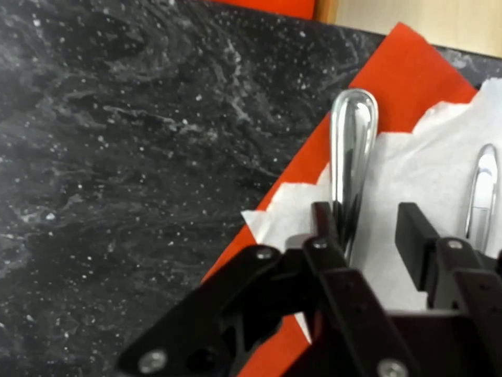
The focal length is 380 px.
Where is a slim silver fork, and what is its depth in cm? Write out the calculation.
Pixel: (483, 183)
Opposite edges: (470, 195), (496, 199)
Span in pixels = √((496 - 470)² + (199 - 195)²) = 26 px
Physical span ≈ 1.3 cm
Distance = focal length × physical span / span in pixels = 380 × 1.3 / 26 = 19.0 cm
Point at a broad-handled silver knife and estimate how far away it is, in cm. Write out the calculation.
Pixel: (353, 136)
Opposite edges: (354, 88), (354, 235)
Span in pixels = 235 - 88 = 147 px
Physical span ≈ 6.6 cm
Distance = focal length × physical span / span in pixels = 380 × 6.6 / 147 = 17.1 cm
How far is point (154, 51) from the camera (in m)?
0.17
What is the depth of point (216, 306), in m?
0.10
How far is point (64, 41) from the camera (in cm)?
16.3
